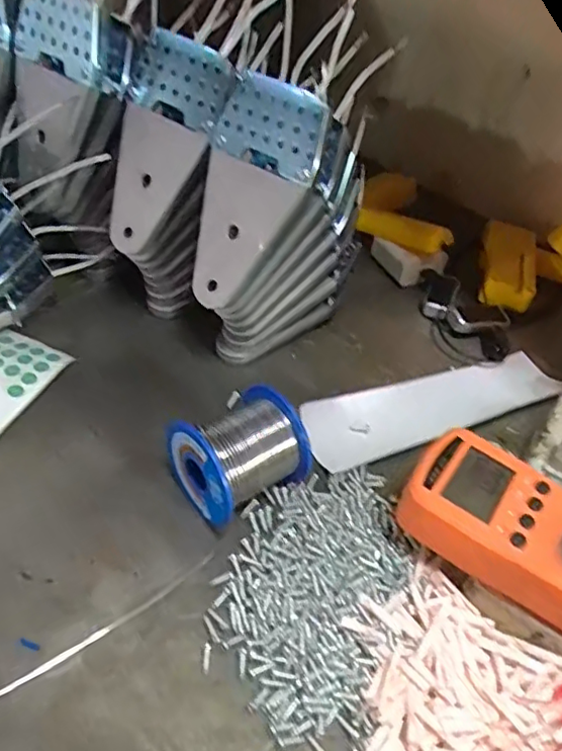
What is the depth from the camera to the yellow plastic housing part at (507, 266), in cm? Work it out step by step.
Opposite edges: (511, 224), (507, 310)
Actual span across the view ~ 8.1 cm
Span in the image = sqrt((511 - 507)**2 + (310 - 224)**2) = 86 px
Focal length ~ 600 px
Distance from the camera = focal length * actual span / span in the image = 600 * 8.1 / 86 = 56.5 cm
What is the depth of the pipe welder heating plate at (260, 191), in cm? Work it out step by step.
Opposite edges: (292, 85), (205, 307)
Actual span across the view ~ 14.6 cm
Span in the image = sqrt((292 - 205)**2 + (307 - 85)**2) = 238 px
Distance from the camera = focal length * actual span / span in the image = 600 * 14.6 / 238 = 36.8 cm
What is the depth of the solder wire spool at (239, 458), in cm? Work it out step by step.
Opposite edges: (179, 486), (298, 415)
Actual span across the view ~ 8.3 cm
Span in the image = sqrt((298 - 179)**2 + (486 - 415)**2) = 139 px
Distance from the camera = focal length * actual span / span in the image = 600 * 8.3 / 139 = 35.8 cm
